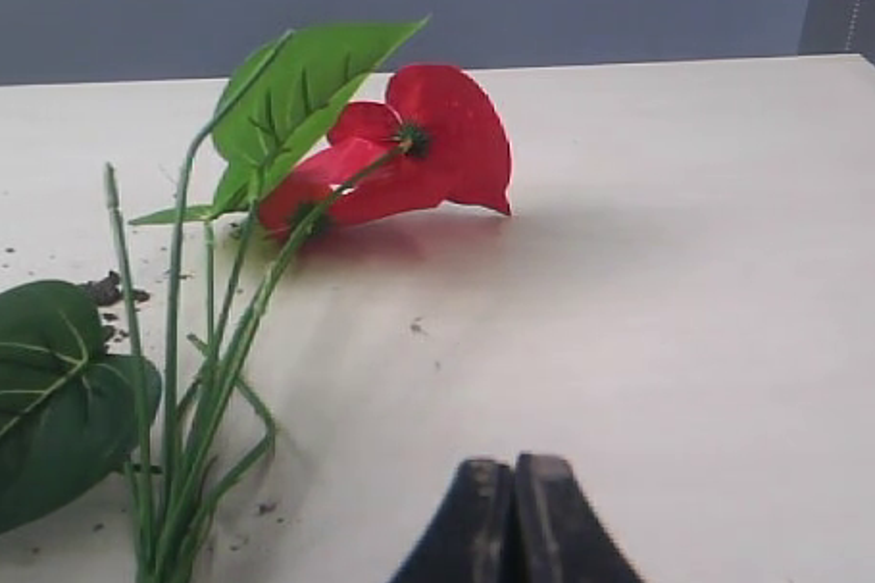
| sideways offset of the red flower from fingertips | left by 36 millimeters |
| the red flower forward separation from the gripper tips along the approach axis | 369 millimeters |
